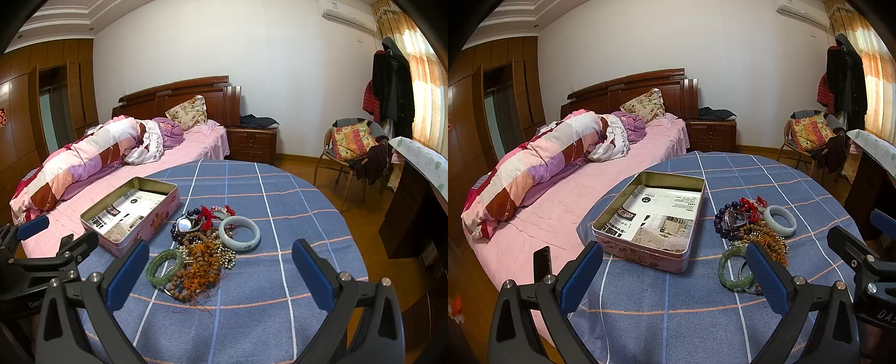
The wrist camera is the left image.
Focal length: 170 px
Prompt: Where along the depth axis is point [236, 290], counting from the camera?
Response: 0.21 m

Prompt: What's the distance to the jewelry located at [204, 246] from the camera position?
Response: 0.25 m

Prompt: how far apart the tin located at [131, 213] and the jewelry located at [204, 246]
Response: 0.22 m

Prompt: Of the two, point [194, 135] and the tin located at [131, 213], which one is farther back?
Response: point [194, 135]

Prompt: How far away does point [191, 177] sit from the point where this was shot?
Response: 0.49 m

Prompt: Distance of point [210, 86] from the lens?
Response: 1.76 m

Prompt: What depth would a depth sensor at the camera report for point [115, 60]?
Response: 1.85 m

